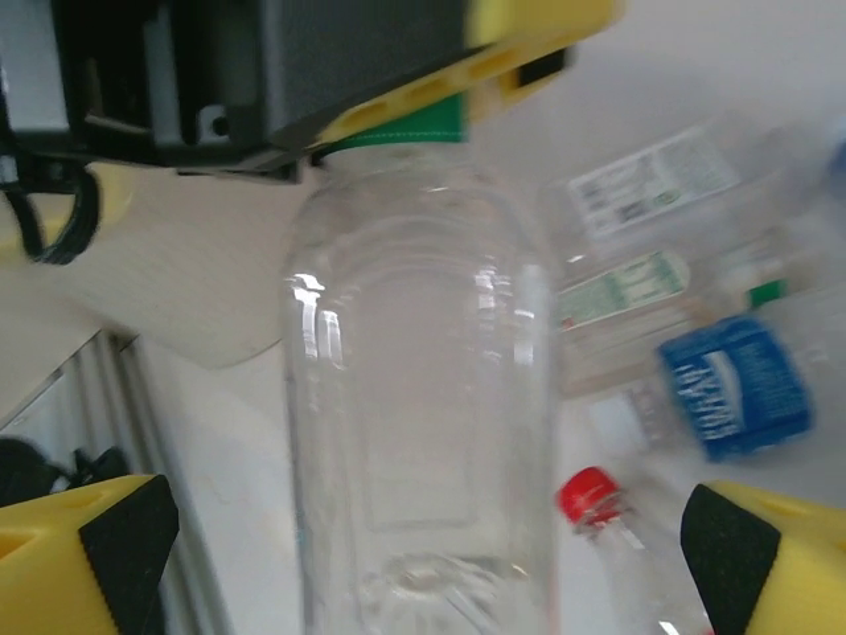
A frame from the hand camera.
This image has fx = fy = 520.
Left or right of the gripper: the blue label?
right

